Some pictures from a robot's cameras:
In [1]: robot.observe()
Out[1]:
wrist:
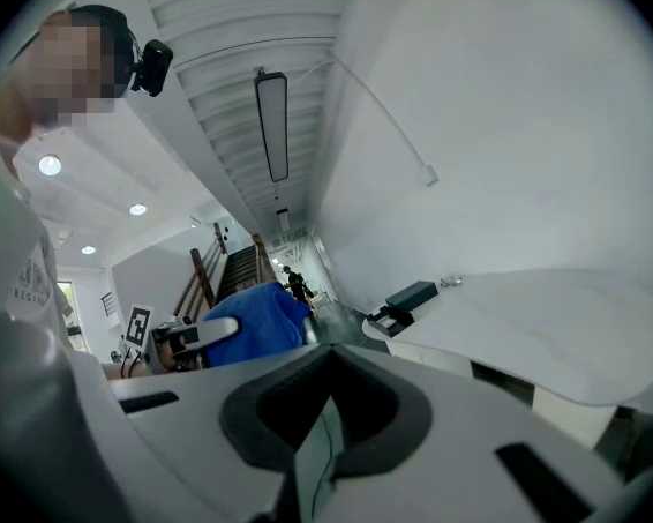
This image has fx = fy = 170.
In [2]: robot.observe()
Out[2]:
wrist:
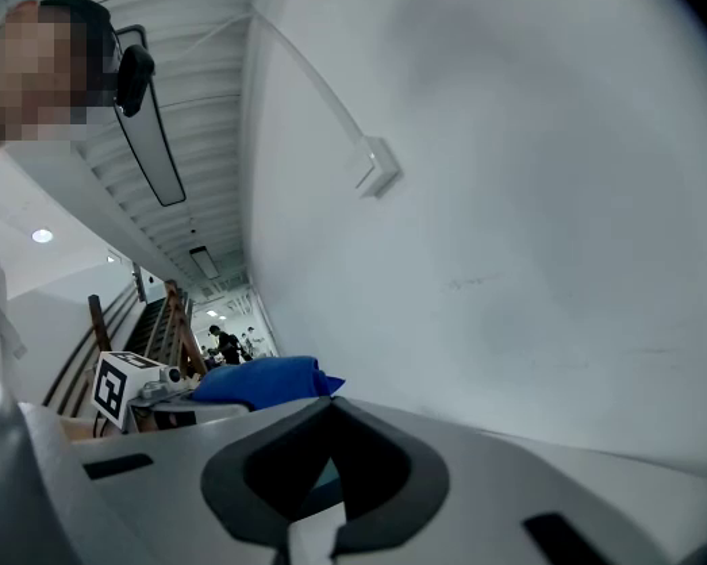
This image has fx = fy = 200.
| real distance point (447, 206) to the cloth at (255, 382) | 35 centimeters |
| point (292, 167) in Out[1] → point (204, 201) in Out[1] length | 287 centimeters |
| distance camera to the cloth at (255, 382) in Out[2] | 16 centimeters |
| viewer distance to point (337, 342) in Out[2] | 86 centimeters |
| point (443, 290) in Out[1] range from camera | 80 centimeters |
